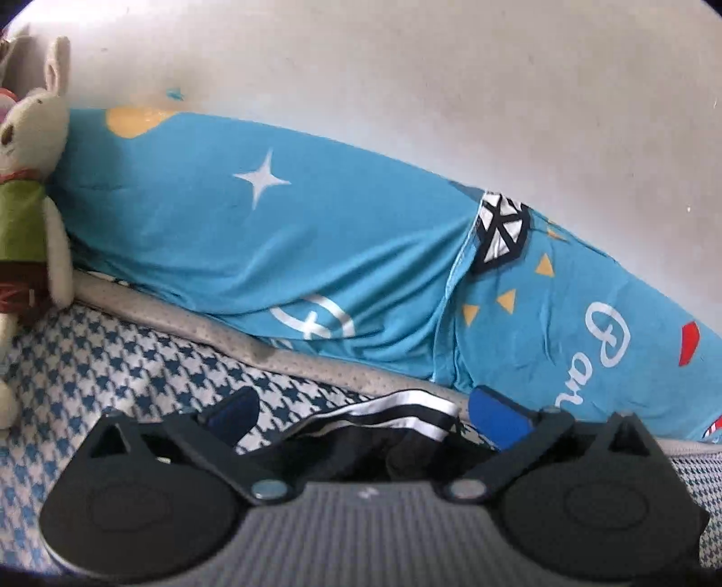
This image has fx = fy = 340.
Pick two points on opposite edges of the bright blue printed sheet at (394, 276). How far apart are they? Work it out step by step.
Physical span: about 17.5 cm
Edges: (372, 364), (421, 170)
Span in the image = sqrt((421 - 372)^2 + (364 - 170)^2) = 200 px
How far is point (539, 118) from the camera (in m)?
0.270
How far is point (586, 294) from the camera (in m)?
0.273
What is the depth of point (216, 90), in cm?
28.4
